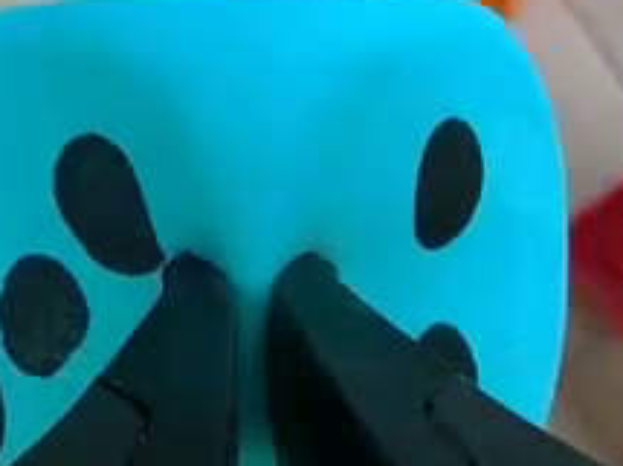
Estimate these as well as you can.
1. How far back from the lens is the spot at x=178, y=120? Use inches. Just the number.
4
2. What is the depth value of the spot at x=589, y=267? Use inches. Just the number.
9
3. Find the depth of the spot at x=250, y=85. Use inches. Just the number.
4
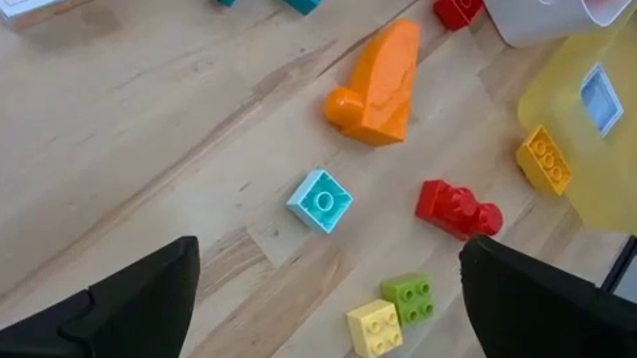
4. How far back from the lens is the spot at x=169, y=51? Use inches. Just the number.
11
5. What is the depth value of the spot at x=500, y=132? Use inches. Just the number.
16
6. Find the depth of the spot at x=276, y=331. Use inches. Just the number.
12
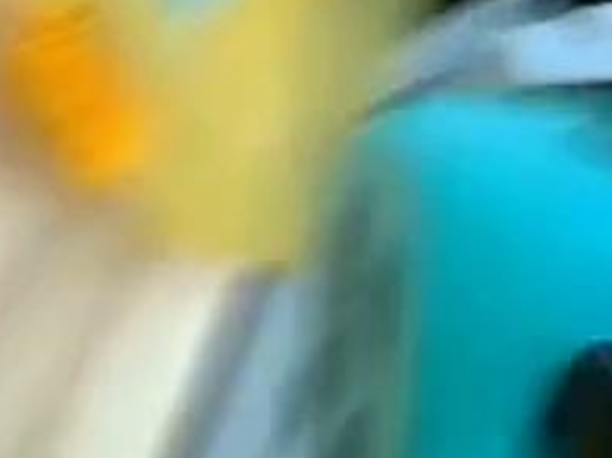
7. How far back from the lens is the spot at x=174, y=202? Use inches. Just the number.
16
8. What is the depth value of the spot at x=324, y=145? Use inches. Just the number.
17
9. Find the depth of the spot at x=425, y=58. Use inches. Just the number.
24
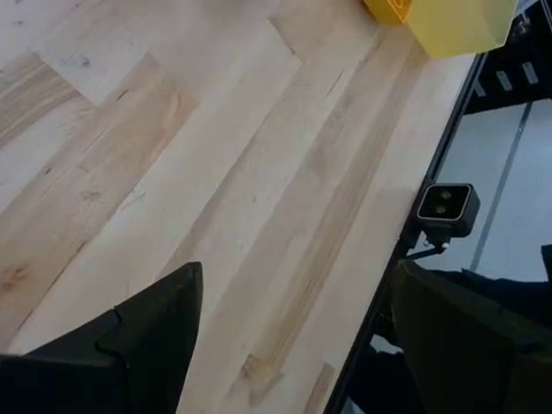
10. How far back from the lens is the spot at x=50, y=21? Use inches. Just the number.
8
11. What is the depth value of the spot at x=263, y=313? Use inches. Just the number.
11
12. Find the depth of the spot at x=546, y=21. Use inches. Just the number.
23
